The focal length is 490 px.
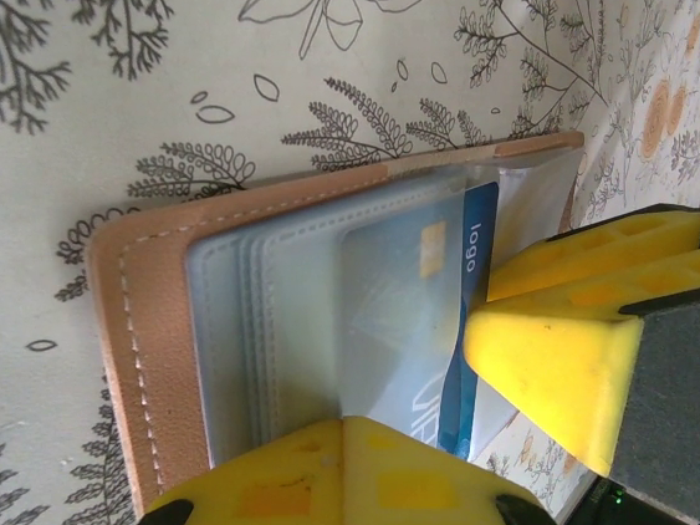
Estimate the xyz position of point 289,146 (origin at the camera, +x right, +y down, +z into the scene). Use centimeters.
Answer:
(-1.0, -2.0, 8.3)

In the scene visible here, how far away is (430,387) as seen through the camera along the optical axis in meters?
0.118

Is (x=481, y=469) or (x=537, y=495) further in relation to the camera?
(x=537, y=495)

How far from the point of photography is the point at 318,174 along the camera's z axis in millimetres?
89

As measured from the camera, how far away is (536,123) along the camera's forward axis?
15.0 centimetres

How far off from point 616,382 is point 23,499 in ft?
0.331

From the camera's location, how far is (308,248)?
0.258 ft

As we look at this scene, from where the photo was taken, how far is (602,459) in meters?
0.099

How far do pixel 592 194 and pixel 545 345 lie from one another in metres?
0.130

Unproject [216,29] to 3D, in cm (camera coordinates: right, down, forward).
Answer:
(-1.9, -3.3, 6.8)

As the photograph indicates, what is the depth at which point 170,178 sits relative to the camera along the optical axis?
0.068m

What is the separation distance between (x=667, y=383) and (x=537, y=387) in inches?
0.95

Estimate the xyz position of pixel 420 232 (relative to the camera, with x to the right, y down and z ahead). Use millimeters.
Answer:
(15, -6, 101)

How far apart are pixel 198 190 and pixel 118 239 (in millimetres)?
14

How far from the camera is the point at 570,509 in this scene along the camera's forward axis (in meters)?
0.361

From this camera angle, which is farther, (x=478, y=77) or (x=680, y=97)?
(x=680, y=97)

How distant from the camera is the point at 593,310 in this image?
3.87 inches

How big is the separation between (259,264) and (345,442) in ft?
0.108

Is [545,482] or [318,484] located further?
[545,482]

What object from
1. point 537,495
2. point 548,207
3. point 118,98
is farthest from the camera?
point 537,495

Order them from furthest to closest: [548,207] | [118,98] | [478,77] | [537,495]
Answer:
[537,495] → [548,207] → [478,77] → [118,98]

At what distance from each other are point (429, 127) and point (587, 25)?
9.0 centimetres

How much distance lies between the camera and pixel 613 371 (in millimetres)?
93
